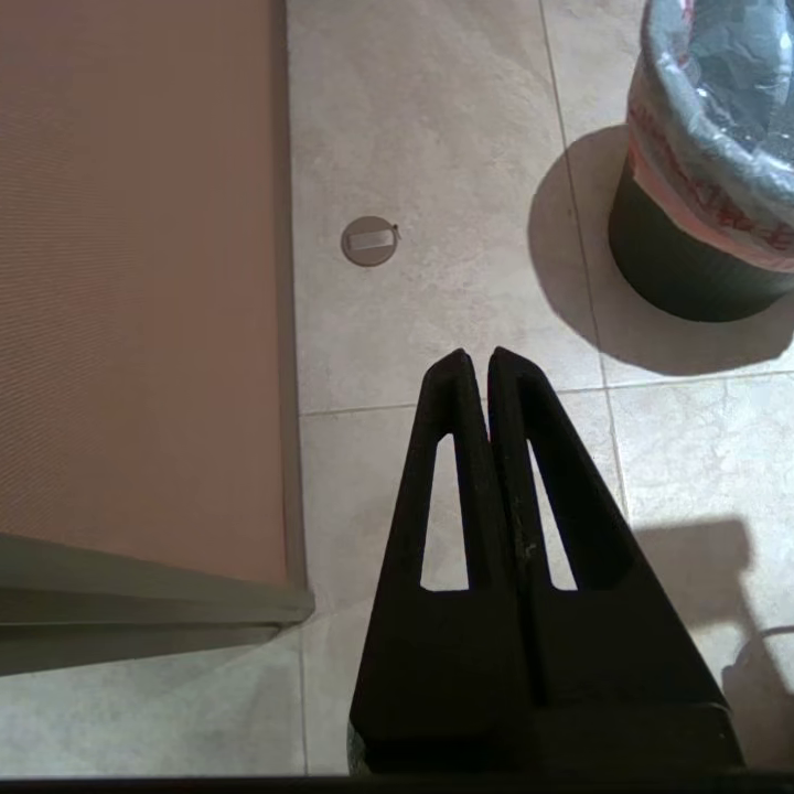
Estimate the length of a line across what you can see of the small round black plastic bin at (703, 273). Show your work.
True size ≈ 17.3 cm
Opposite edges: (610, 217), (763, 309)
Size in pixels = √((763 − 610)² + (309 − 217)²) = 179 px
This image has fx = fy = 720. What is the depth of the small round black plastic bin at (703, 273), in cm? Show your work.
Distance from the camera = focal length × true size ÷ size in pixels = 720 × 17.3 ÷ 179 = 69.6 cm
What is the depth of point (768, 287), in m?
0.657
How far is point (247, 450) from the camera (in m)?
0.499
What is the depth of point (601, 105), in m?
0.833
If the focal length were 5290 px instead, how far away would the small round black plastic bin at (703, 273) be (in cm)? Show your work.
Distance from the camera = focal length × true size ÷ size in pixels = 5290 × 17.3 ÷ 179 = 511.3 cm
